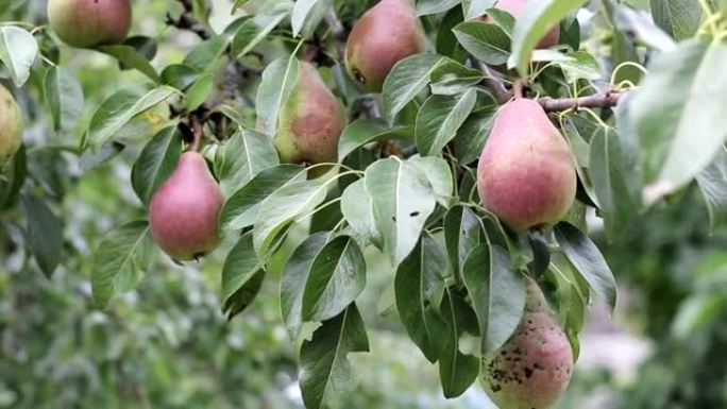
Tell me which of the spot at pixel x=190, y=21 and the ripe pear at pixel x=526, y=168 sits nearer to the lens. Tell me briefly. -> That's the ripe pear at pixel x=526, y=168.
At what distance from the camera does the green leaf at pixel x=423, y=296 appear? Tell me briefly. -> The depth is 1162 mm.
Based on this photo, what's the distance between the spot at pixel x=409, y=303 and the ripe pear at pixel x=526, y=168? Tell me briefly. -> Somewhere around 140 mm.
I need the actual distance from the spot at pixel x=190, y=21 to the green leaf at pixel x=423, y=296, not the on-screen one. Tell me briefly. -> Just about 488 mm.
What distance separates the spot at pixel x=513, y=239 from the spot at pixel x=680, y=2? Tell me briefly. -> Approximately 268 mm.
